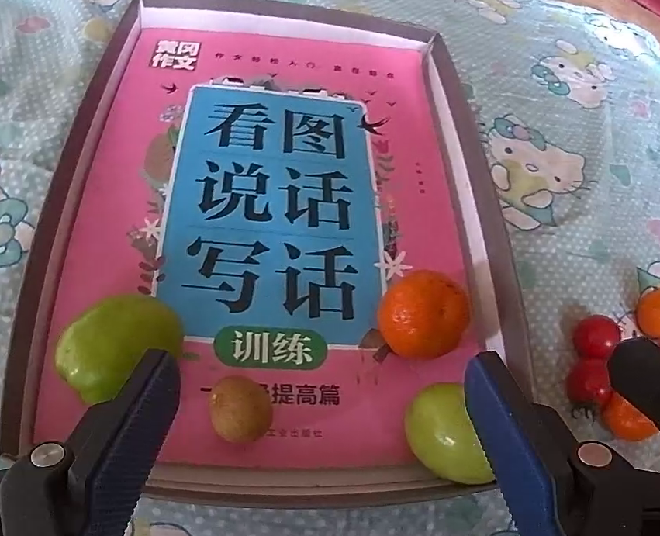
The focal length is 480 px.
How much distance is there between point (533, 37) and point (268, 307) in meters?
0.409

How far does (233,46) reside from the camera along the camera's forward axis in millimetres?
303

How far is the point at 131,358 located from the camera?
0.547 feet

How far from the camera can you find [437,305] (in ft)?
0.671

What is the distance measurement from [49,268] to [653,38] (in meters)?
0.667

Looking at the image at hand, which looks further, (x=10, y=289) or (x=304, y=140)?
(x=304, y=140)

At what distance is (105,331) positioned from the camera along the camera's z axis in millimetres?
166

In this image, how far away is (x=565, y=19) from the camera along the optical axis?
1.548 feet

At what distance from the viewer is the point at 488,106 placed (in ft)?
1.130

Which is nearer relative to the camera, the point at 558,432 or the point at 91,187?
the point at 558,432

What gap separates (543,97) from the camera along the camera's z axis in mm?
377

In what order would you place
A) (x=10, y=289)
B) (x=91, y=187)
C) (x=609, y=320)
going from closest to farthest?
(x=10, y=289) < (x=91, y=187) < (x=609, y=320)

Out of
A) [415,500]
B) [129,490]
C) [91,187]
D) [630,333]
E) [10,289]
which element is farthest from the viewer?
[630,333]

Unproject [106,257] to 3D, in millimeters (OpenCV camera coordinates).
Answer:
(-108, -4, 215)

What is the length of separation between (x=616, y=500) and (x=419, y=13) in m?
0.437

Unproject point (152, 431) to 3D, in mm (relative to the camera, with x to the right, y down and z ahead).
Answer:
(-39, 36, 96)

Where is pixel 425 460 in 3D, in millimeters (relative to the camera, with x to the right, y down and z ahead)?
(39, 80, 183)

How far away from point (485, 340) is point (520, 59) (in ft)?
0.995

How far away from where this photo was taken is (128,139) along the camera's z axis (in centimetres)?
25.0

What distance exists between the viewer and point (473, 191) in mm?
267

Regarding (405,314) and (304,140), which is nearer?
(405,314)

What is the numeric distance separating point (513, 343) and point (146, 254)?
7.20 inches

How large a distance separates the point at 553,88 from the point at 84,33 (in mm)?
396
